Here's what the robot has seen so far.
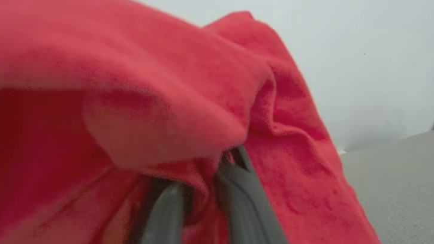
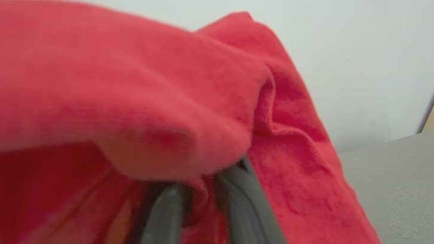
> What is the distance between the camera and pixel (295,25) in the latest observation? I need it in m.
0.80
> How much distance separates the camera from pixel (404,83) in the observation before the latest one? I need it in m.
1.16
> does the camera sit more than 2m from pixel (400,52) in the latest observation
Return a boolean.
False
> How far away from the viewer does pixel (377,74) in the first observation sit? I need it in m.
1.04
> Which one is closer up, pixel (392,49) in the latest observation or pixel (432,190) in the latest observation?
pixel (432,190) in the latest observation
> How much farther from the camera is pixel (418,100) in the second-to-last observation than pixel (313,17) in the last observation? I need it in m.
0.45
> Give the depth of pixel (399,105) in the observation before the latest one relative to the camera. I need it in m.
1.21
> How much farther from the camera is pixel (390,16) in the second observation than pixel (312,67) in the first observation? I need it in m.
0.14
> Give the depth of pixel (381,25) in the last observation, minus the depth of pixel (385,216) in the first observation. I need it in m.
0.45
